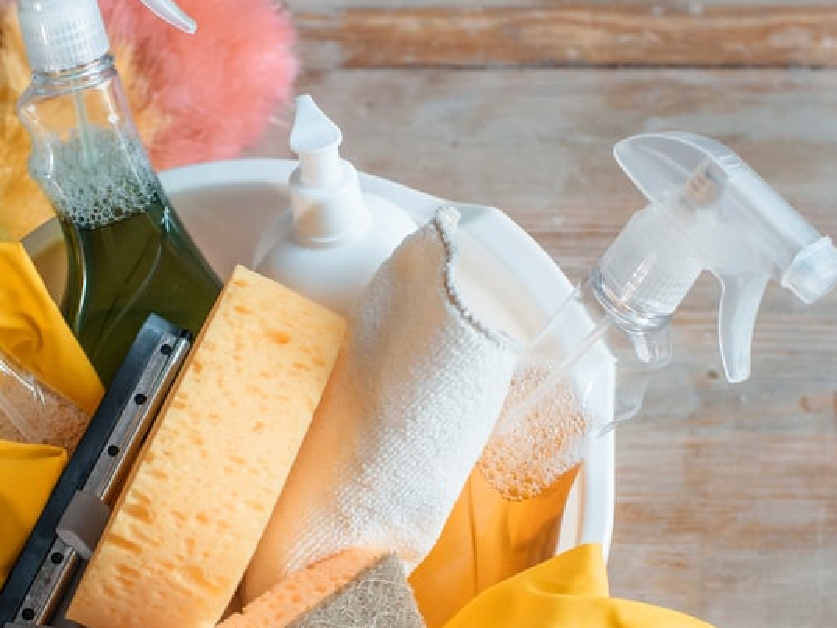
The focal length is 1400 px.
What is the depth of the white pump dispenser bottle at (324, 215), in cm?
48.9
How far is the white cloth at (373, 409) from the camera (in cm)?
45.3
